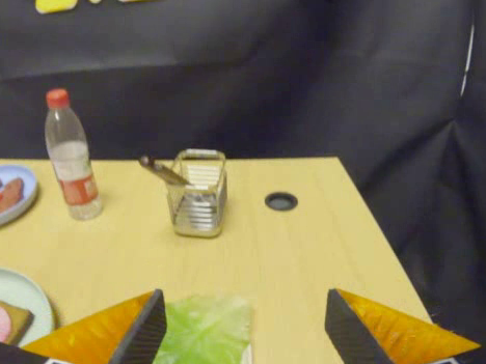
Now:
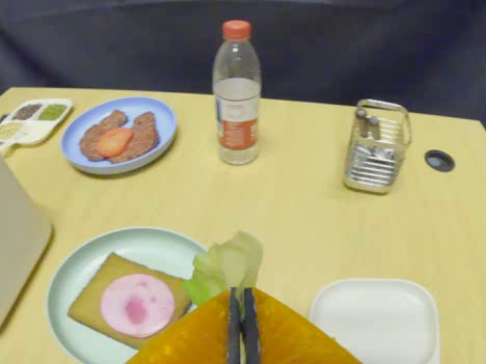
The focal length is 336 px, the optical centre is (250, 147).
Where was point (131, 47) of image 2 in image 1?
[14, 116]
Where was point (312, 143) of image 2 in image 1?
[153, 196]
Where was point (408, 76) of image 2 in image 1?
[267, 123]
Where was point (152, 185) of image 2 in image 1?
[11, 237]
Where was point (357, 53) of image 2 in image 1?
[210, 107]
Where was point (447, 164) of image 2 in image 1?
[290, 203]
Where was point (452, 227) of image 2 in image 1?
[287, 265]
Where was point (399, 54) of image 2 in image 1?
[252, 103]
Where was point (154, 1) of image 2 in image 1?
[29, 73]
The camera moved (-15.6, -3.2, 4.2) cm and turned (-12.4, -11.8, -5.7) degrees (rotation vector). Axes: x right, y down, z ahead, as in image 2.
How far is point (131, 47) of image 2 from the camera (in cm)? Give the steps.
Match in image 1: (14, 116)
Lens distortion: too large to triangulate
Depth by eye ~ 74.1 cm
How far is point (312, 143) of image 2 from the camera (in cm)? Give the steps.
Match in image 1: (153, 196)
Lens distortion: too large to triangulate
Depth by eye ~ 55.5 cm
